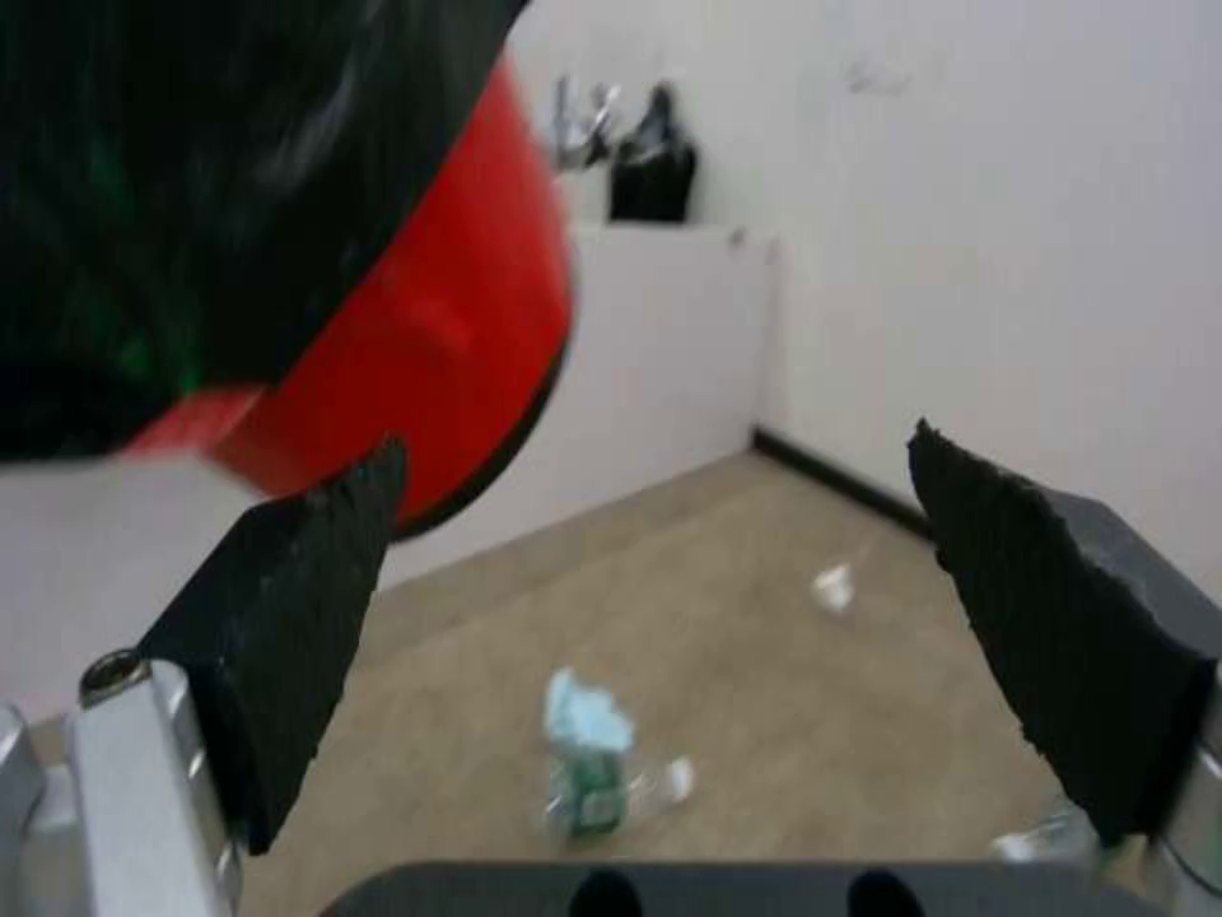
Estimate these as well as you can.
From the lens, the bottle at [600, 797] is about 619 millimetres away.
